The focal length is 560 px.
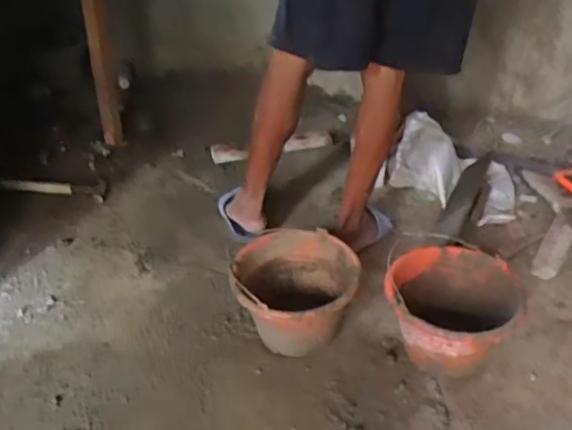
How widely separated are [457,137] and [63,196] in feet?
3.573

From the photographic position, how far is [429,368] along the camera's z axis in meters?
1.012

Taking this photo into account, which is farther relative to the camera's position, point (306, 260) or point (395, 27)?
point (306, 260)

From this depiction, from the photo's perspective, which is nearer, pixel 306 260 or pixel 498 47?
pixel 306 260

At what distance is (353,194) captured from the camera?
45.64 inches

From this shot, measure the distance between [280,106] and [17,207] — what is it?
720 millimetres

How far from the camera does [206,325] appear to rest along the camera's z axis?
1.077 meters

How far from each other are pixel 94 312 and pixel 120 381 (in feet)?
0.598

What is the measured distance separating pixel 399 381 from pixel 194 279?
46.0 centimetres

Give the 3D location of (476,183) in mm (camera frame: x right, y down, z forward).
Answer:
(506, -83, 1491)

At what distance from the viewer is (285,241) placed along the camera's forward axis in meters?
1.097

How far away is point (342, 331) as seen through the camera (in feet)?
3.551

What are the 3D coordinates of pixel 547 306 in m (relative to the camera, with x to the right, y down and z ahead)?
(0.524, 0.183, 1.123)

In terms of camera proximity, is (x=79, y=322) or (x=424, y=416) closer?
(x=424, y=416)

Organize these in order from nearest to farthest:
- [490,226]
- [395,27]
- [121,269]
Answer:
[395,27]
[121,269]
[490,226]

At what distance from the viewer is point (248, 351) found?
1044 millimetres

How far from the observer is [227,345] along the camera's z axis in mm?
1048

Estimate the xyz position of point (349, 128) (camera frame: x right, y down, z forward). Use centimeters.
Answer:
(19.2, -26.0, 168.5)

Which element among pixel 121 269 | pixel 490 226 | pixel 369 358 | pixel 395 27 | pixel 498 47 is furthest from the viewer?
pixel 498 47

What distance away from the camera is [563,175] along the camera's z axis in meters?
1.401

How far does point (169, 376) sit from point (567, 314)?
2.560 feet

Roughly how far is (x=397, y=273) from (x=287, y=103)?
0.375 meters

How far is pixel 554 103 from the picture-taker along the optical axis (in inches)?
63.92
